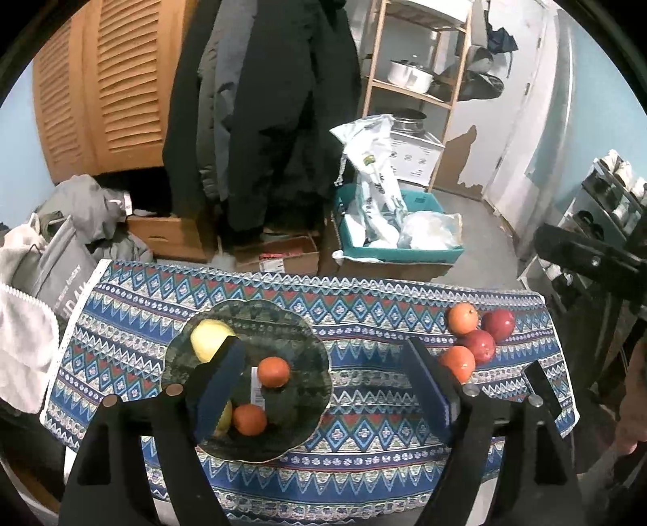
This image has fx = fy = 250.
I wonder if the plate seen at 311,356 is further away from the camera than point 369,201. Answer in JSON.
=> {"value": false}
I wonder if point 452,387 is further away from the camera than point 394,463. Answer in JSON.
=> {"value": false}
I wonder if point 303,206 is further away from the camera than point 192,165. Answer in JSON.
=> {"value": true}
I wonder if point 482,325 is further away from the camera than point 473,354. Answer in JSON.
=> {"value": true}
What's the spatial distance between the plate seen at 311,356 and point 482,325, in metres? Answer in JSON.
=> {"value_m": 0.379}
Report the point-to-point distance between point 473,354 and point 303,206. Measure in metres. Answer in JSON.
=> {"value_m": 0.562}
